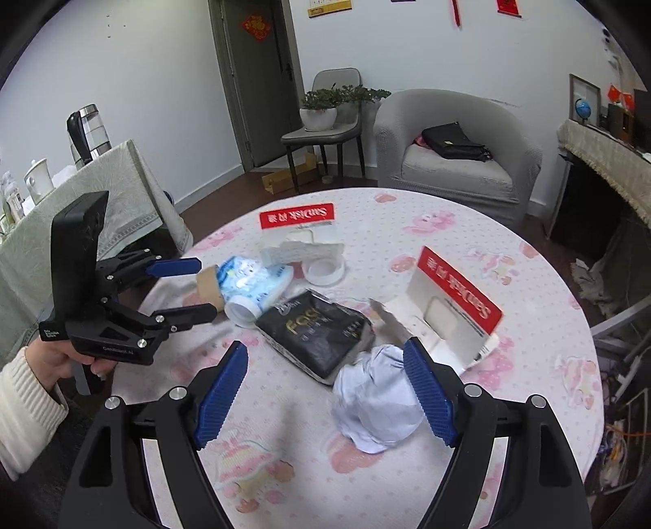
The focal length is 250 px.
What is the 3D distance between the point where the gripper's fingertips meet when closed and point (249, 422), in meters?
0.08

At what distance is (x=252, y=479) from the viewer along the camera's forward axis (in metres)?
0.11

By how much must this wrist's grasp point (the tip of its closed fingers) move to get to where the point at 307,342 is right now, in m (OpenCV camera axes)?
(-0.012, 0.008, 0.030)

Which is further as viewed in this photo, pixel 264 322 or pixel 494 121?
pixel 494 121

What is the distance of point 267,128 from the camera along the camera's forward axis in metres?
2.27

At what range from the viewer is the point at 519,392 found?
0.12 metres

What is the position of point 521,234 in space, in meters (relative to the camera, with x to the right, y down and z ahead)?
(1.091, -0.218, 1.054)

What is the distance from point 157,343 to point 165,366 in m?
0.06

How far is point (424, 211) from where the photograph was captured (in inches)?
12.16

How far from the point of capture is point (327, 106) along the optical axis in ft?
3.63

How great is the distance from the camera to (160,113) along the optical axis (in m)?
1.33

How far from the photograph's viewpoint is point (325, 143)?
3.910ft

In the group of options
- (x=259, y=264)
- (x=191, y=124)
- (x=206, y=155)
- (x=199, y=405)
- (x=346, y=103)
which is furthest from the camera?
(x=206, y=155)

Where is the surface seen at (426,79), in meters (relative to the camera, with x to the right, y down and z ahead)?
(0.594, -1.134, 1.037)

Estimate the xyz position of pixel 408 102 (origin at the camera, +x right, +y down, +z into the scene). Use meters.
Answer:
(0.432, -0.885, 1.010)

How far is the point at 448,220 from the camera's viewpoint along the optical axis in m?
0.29

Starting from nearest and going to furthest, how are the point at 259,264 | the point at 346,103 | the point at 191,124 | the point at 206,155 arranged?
the point at 259,264, the point at 346,103, the point at 191,124, the point at 206,155

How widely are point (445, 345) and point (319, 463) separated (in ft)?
0.38

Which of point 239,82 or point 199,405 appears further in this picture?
point 239,82

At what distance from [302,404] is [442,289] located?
0.397 feet

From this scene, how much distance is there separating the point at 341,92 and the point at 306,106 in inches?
8.62

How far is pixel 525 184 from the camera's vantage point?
0.70 metres

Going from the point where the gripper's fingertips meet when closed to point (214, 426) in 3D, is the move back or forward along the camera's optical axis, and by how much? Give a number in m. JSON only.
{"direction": "back", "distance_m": 0.061}

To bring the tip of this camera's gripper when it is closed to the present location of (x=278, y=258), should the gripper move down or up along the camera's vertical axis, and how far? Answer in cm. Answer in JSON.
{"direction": "up", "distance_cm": 5.1}

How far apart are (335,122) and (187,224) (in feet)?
4.14

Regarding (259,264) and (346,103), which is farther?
(346,103)

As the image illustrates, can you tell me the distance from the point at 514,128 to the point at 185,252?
1.37 metres
